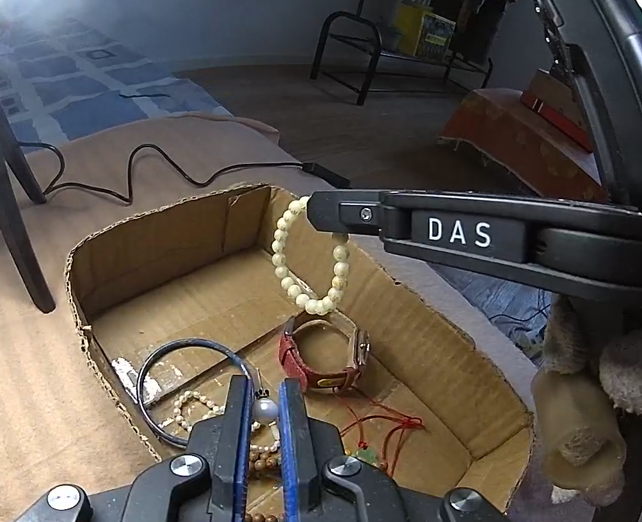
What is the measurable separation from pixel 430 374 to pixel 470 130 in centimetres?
143.3

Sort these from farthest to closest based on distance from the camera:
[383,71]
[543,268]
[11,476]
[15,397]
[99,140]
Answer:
[383,71] → [99,140] → [15,397] → [11,476] → [543,268]

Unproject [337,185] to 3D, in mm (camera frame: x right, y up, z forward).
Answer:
(22, 94, 485)

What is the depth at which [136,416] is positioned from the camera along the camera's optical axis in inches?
6.49

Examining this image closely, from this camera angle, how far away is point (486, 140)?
1414mm

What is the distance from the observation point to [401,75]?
238.7cm

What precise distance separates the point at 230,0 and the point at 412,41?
3.016 feet

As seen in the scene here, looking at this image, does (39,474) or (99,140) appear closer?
(39,474)

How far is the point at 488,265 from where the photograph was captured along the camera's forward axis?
86mm

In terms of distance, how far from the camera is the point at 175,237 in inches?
10.11

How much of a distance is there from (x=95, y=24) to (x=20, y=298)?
1405 mm

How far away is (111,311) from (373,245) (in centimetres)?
25.0

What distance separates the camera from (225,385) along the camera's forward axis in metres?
0.227

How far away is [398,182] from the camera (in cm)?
120.9

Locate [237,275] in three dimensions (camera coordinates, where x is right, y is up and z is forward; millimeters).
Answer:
(-63, -10, 294)

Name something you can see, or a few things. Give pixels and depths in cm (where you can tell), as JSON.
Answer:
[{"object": "dark bangle", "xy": [191, 348]}, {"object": "red-strapped watch", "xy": [312, 362]}, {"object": "shallow cardboard box", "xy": [158, 242], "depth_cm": 24.7}, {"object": "cream bead bracelet", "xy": [293, 282]}, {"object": "small pearl pendant", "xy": [265, 410]}]

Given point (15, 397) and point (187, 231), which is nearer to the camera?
point (15, 397)

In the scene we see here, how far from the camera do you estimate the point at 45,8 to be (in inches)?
35.89
